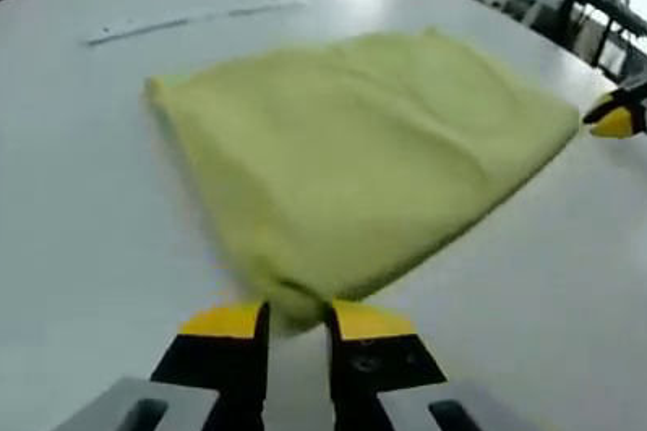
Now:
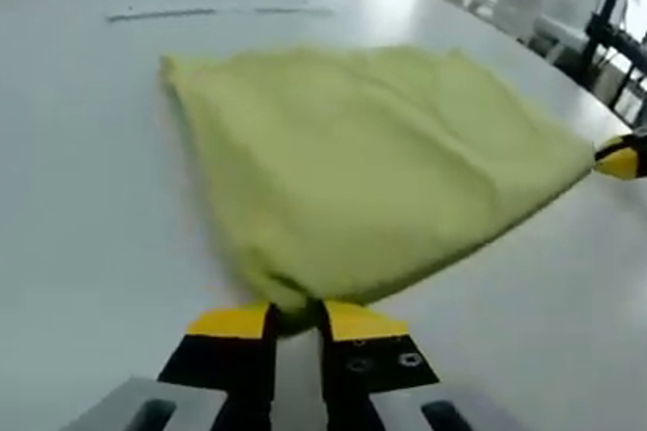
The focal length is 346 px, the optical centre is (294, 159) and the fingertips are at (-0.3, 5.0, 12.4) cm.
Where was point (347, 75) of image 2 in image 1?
[326, 69]
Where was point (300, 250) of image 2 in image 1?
[299, 253]
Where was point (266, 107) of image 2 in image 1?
[249, 116]
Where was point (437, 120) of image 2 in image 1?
[417, 104]
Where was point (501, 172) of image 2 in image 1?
[487, 148]
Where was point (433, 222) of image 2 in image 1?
[423, 208]
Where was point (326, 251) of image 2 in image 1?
[324, 251]
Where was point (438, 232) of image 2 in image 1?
[428, 217]
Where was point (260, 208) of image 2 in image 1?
[258, 217]
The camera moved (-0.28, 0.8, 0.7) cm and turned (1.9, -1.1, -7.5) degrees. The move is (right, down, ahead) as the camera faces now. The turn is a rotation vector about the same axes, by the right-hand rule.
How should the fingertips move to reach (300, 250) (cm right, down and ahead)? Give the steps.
Match in image 1: (299, 253)
Lens distortion: small
Without the rotation = (299, 253) rotated by (-1.9, 1.1, 7.5) degrees = (293, 266)
Shift in y = 266 − 250 = 16 px
Pixels from centre = 266 − 159 = 107 px
Depth = (focal length × move down − pixels from centre × move ahead) ÷ shift = (346 × 0.8 − 107 × 0.7) ÷ 16 = (276.8 − 74.9) ÷ 16 = 201.9 ÷ 16 = 12.6 cm
Right of the camera = (x − centre x) × depth ÷ focal length = (300 − 294) × 12.6 ÷ 346 = 0.2 cm
Down from the camera = (y − centre y) × depth ÷ focal length = (250 − 159) × 12.6 ÷ 346 = 3.3 cm
Offset = (right, down, depth) − fingertips = (0.2, 3.3, 12.6) − (-0.3, 5.0, 12.4) = (0.5, -1.7, 0.2) cm
Between the fingers? maybe
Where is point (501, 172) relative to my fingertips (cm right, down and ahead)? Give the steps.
Match in image 1: (487, 148)
Lens distortion: noticeable, but triangulation still works here
Without the rotation = (487, 148) rotated by (-1.9, 1.1, 7.5) degrees = (495, 185)
Shift in y = 185 − 172 = 13 px
Pixels from centre = 185 − 159 = 26 px
Depth = (focal length × move down − pixels from centre × move ahead) ÷ shift = (346 × 0.8 − 26 × 0.7) ÷ 13 = (276.8 − 18.2) ÷ 13 = 258.6 ÷ 13 = 19.9 cm
Right of the camera ≈ 13.7 cm
Down from the camera ≈ 0.9 cm
Offset = (right, down, depth) − fingertips = (13.7, 0.9, 19.9) − (-0.3, 5.0, 12.4) = (14.0, -4.1, 7.5) cm
Between the fingers? no
